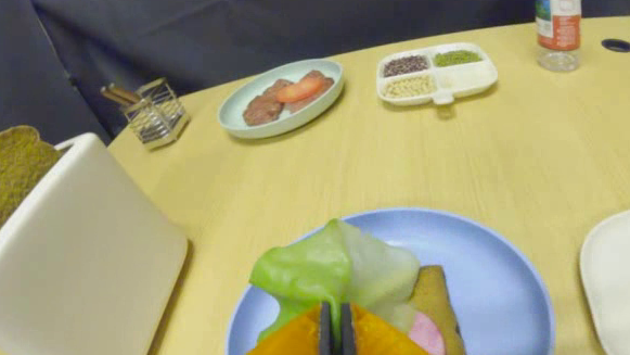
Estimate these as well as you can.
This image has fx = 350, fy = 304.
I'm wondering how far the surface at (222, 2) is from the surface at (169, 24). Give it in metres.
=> About 0.160 m apart.
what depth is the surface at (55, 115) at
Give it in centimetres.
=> The depth is 80.3 cm.
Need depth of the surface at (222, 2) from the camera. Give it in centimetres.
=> The camera is 68.5 cm from the surface at (222, 2).
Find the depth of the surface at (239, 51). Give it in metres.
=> The camera is 0.766 m from the surface at (239, 51).
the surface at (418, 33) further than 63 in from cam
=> No
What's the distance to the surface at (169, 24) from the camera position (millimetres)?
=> I'd say 733 mm.
